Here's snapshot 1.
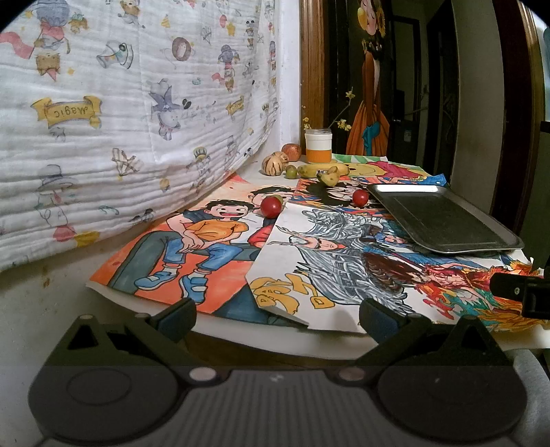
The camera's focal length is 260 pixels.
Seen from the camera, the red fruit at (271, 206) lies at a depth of 35.3 centimeters.
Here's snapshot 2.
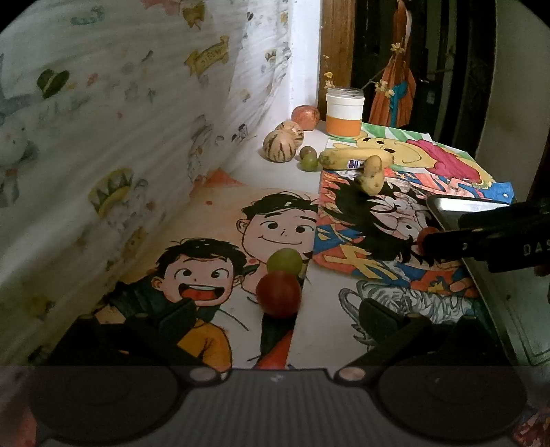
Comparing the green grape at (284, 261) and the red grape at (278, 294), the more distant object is the green grape.
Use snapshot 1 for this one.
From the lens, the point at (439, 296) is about 19.7 centimeters away.
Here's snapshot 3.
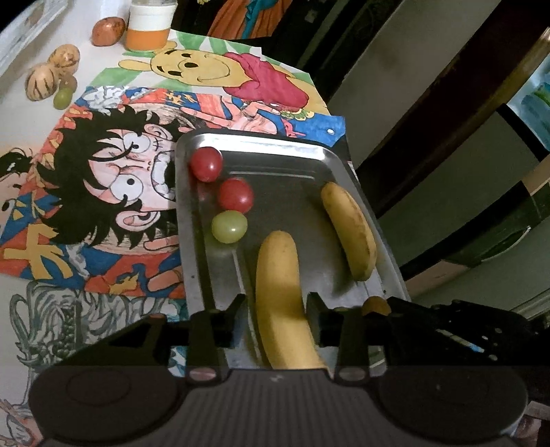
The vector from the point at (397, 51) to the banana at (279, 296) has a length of 142.4 centimeters.
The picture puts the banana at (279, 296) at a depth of 16.4 centimeters.
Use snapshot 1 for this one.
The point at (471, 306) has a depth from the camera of 18.2 centimeters.
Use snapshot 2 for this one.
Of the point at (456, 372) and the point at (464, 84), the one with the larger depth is the point at (464, 84).
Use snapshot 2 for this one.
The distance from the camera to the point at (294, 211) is 28.3 centimeters.
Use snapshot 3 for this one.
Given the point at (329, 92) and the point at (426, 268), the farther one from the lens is the point at (329, 92).
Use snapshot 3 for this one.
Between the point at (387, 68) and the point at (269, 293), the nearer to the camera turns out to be the point at (269, 293).
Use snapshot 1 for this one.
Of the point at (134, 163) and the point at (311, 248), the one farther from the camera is the point at (311, 248).
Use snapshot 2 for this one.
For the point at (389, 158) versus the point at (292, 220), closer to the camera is the point at (292, 220).
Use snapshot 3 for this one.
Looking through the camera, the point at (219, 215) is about 19.2 centimeters away.
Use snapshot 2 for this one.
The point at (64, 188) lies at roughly 9.2 centimeters from the camera.
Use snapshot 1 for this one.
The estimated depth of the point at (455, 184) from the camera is 150.7 centimeters.
